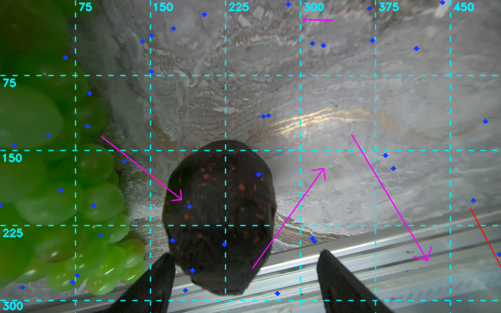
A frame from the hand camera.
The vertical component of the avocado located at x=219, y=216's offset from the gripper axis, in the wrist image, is 4.4 centimeters up.
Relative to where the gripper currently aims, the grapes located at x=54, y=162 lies 7.6 centimeters to the left and 5.6 centimeters up.
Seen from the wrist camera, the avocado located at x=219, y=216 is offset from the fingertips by 0.8 centimeters to the left.
